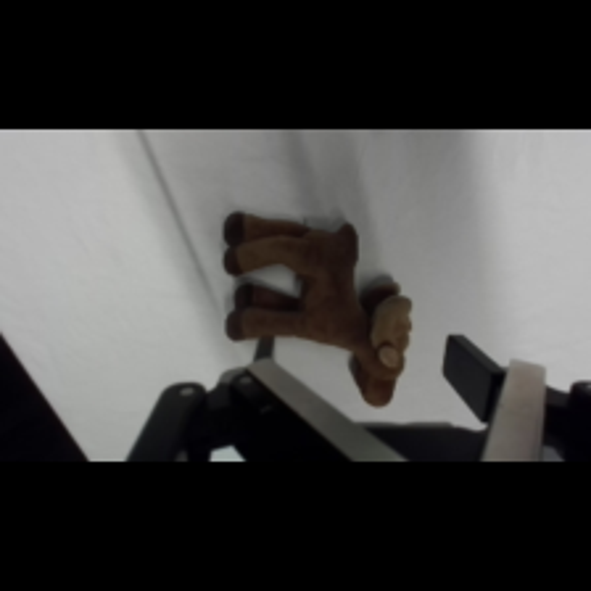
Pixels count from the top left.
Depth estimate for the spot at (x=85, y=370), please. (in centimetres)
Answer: Somewhere near 36.3 cm.
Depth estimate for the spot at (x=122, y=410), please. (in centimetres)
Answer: Somewhere near 38.0 cm.
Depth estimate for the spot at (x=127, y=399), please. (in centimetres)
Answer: Somewhere near 37.6 cm.
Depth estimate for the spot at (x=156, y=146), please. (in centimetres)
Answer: Somewhere near 29.1 cm.
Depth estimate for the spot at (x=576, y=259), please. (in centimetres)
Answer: Somewhere near 32.1 cm.
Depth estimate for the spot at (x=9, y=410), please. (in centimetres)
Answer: Somewhere near 37.1 cm.
